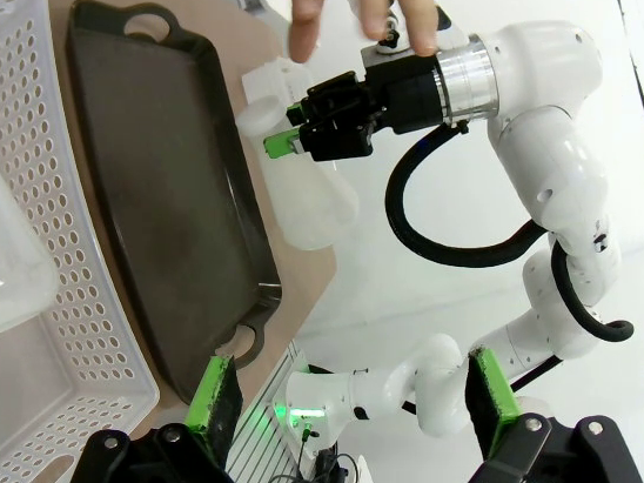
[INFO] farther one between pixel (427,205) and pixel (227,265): pixel (427,205)
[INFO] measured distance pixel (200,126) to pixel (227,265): 182 mm
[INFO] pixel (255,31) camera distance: 797 mm
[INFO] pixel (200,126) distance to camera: 523 mm
